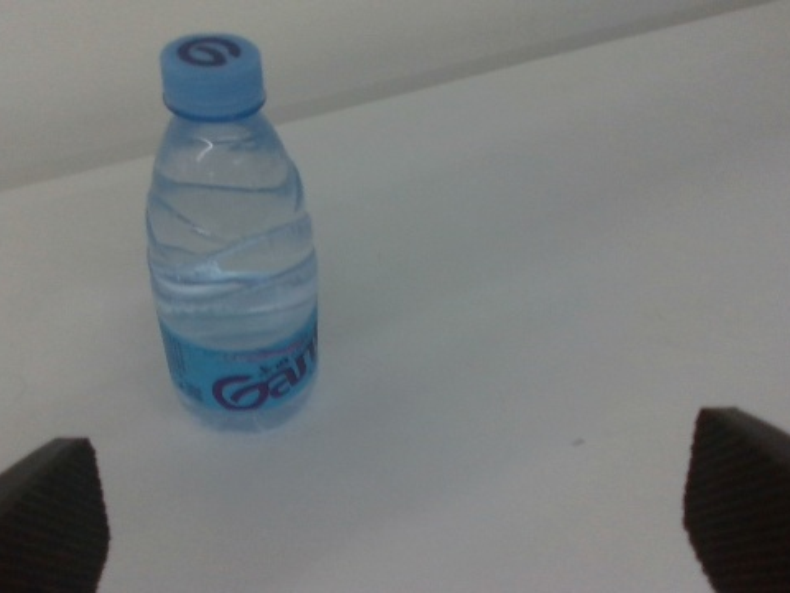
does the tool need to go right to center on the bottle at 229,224 No.
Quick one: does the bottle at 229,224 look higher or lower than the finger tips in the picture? Higher.
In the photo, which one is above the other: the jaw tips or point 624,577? The jaw tips.
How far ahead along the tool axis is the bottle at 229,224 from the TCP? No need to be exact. 0.15 meters.
